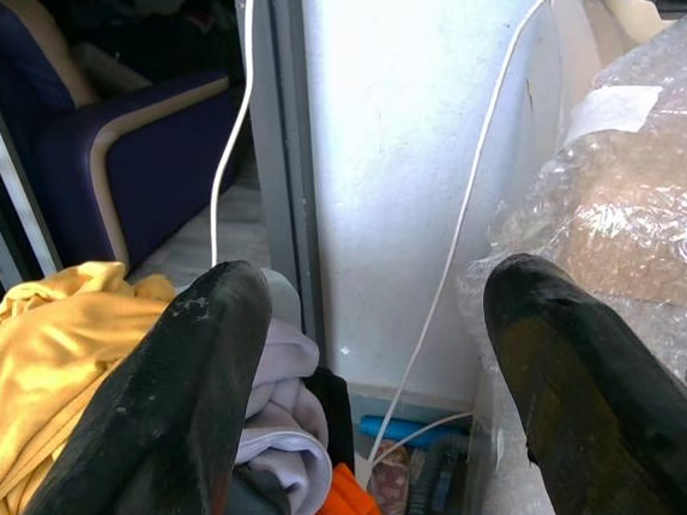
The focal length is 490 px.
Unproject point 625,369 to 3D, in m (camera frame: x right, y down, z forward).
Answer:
(0.037, 0.015, 0.062)

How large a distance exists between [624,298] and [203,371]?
7.31 inches

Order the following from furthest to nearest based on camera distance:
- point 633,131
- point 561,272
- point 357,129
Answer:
point 357,129, point 633,131, point 561,272

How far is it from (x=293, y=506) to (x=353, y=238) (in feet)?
1.90

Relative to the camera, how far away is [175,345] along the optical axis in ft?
0.21

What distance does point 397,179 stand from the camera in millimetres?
728

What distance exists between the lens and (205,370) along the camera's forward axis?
6.4 centimetres

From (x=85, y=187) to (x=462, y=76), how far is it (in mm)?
846

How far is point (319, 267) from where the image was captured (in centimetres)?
82.2

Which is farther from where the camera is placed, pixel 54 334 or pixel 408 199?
pixel 408 199

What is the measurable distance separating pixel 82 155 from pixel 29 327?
0.94m

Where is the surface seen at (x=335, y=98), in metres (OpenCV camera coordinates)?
(-0.011, -0.227, 0.687)

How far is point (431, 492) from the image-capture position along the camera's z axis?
0.82 m

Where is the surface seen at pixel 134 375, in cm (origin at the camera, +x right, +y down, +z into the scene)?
(-2.7, 1.5, 6.2)

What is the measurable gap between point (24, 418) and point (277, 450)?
0.11m

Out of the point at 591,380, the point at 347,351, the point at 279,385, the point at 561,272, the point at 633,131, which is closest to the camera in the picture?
the point at 591,380

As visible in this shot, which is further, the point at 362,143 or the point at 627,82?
the point at 362,143

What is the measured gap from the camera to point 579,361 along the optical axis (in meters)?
0.07

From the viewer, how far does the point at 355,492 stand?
0.887 ft

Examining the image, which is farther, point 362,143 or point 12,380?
point 362,143

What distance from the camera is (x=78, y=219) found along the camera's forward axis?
1100 mm

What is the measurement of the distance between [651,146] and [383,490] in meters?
0.78

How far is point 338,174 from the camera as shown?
74.2 centimetres
